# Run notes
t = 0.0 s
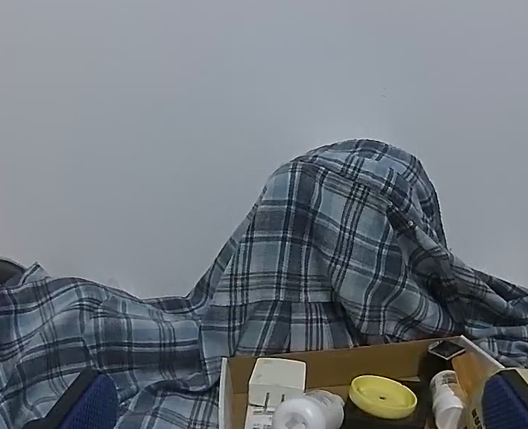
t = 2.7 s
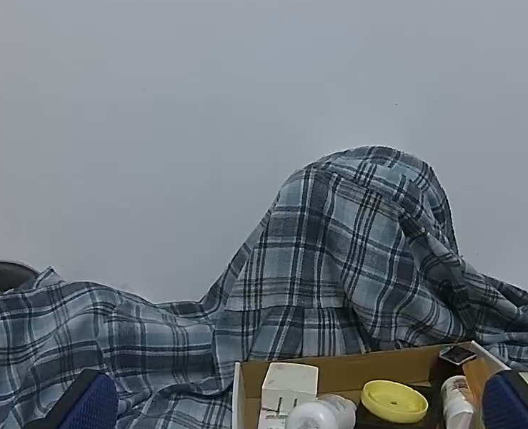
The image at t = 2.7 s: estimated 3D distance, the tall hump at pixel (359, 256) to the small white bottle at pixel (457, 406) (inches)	6.2
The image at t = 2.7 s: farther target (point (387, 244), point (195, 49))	point (195, 49)
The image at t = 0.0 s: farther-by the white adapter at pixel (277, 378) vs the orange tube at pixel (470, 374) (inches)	1.8
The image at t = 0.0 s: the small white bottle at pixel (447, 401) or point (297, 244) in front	small white bottle at pixel (447, 401)
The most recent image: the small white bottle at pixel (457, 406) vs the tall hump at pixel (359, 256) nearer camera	small white bottle
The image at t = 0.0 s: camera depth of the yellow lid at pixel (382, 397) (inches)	13.1
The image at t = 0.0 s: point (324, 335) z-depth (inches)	15.4
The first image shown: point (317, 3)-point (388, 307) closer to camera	point (388, 307)
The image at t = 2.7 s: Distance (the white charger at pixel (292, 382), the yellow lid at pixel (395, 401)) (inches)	3.5
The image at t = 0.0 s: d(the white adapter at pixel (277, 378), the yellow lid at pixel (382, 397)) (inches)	3.5
